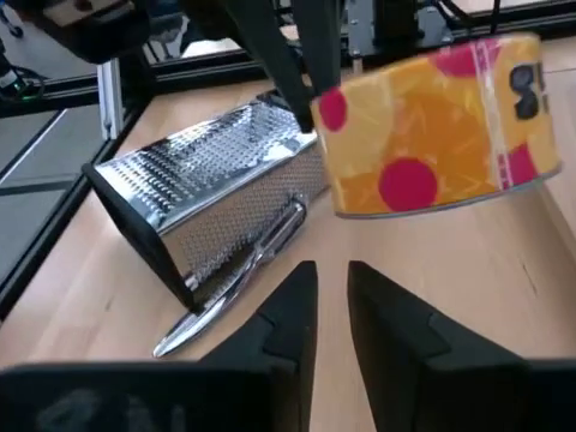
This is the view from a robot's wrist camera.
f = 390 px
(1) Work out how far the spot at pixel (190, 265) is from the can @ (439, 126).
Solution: approximately 22.2 cm
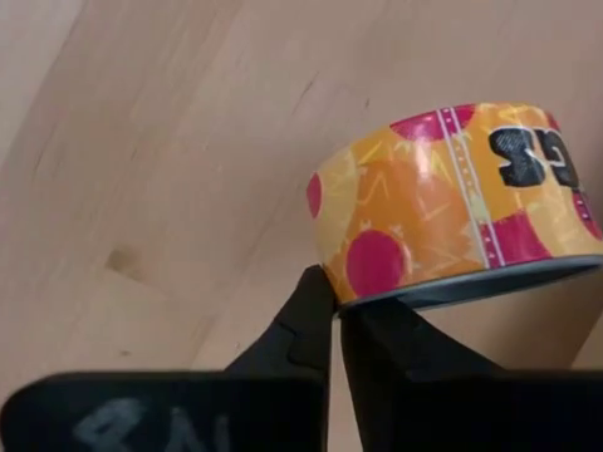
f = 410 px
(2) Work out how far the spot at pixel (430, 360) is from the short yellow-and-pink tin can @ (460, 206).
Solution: approximately 3.1 cm
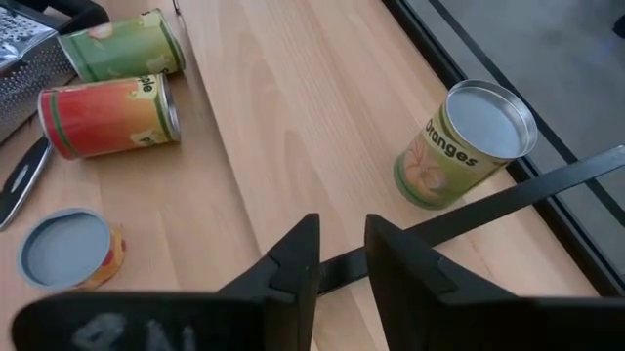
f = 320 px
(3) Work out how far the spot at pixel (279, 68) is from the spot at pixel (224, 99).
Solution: approximately 7.2 cm
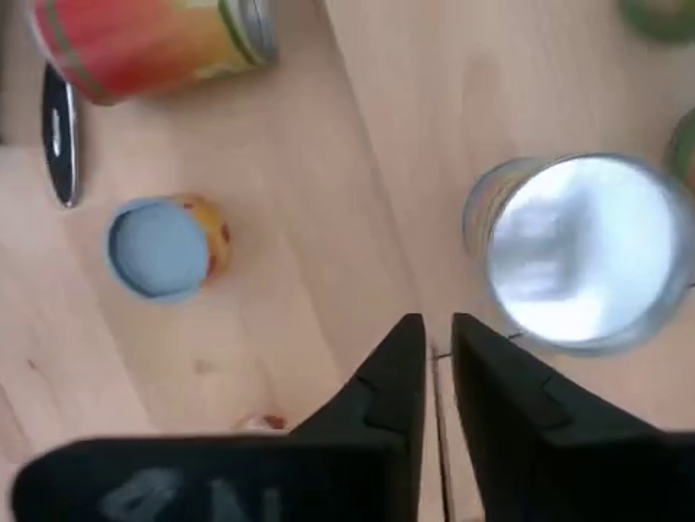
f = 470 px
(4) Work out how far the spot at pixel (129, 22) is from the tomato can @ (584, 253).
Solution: approximately 22.9 cm
